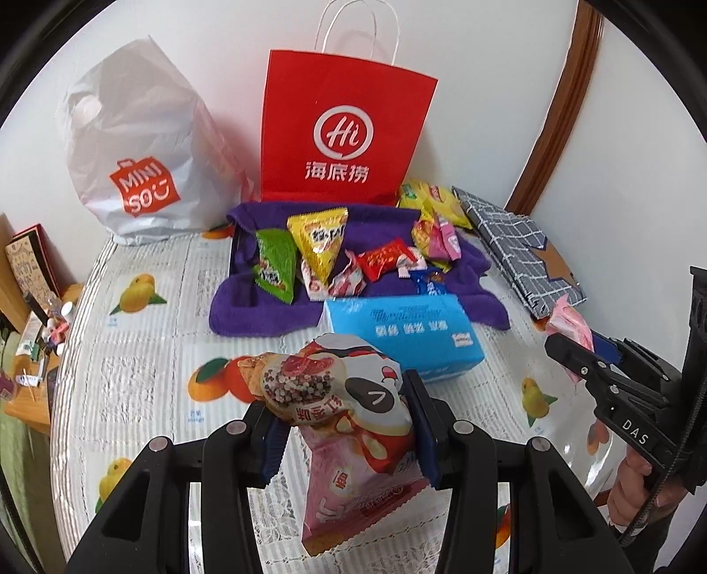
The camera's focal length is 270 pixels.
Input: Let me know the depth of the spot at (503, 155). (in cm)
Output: About 52.6 centimetres from the camera.
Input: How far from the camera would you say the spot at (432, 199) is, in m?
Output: Its depth is about 0.486 metres.
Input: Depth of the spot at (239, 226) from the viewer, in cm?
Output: I'd estimate 34.8 centimetres.
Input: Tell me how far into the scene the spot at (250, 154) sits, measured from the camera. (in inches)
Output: The depth is 16.0 inches.
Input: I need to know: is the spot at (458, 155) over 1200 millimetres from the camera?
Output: No.
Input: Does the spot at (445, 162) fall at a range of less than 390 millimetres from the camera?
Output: No.
